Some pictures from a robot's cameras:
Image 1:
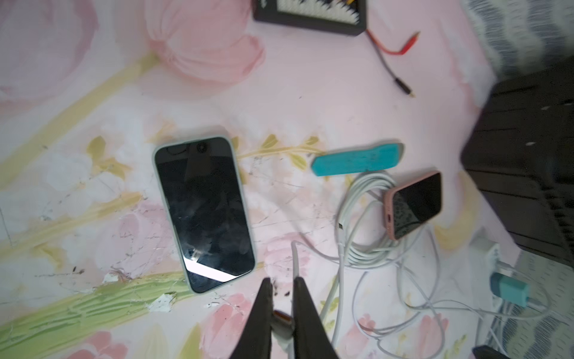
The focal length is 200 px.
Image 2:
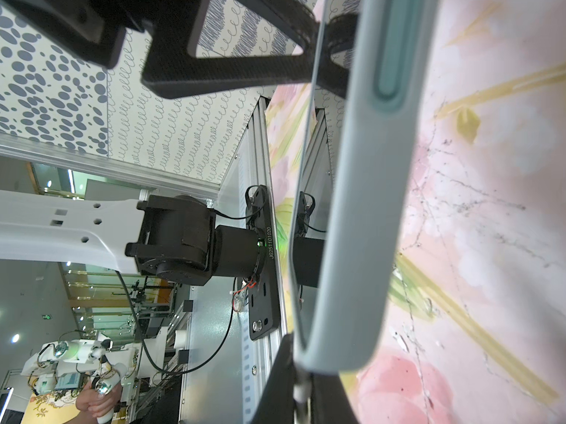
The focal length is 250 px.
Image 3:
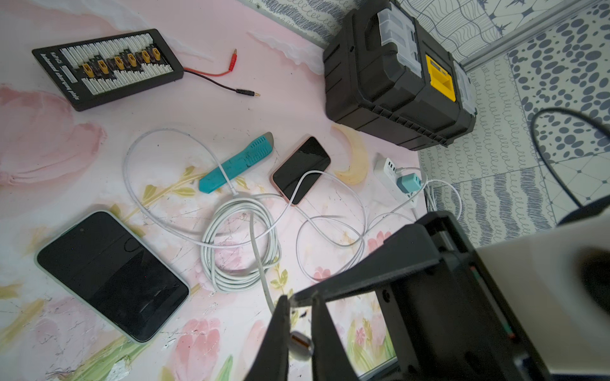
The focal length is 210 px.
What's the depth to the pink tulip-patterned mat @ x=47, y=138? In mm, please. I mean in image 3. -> 241 mm
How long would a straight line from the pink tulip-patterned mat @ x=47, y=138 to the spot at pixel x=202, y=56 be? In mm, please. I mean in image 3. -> 236 mm
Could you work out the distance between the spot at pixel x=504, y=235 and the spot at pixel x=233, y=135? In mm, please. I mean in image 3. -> 752 mm
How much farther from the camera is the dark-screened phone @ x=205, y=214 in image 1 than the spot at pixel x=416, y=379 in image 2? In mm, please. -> 67 mm
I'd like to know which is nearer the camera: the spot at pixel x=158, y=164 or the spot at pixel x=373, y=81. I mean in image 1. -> the spot at pixel x=158, y=164
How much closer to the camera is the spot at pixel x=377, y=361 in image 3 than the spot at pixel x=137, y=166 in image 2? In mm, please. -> 165 mm
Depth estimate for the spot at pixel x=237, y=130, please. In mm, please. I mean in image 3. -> 377 mm
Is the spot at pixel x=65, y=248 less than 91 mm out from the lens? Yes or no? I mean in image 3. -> no
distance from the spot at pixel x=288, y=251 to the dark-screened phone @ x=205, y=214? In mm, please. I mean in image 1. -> 117 mm
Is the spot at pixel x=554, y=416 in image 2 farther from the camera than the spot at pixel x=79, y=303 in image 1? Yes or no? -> no
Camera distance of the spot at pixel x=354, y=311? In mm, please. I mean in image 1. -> 315 mm
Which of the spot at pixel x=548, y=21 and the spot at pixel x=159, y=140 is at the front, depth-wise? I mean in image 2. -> the spot at pixel x=548, y=21
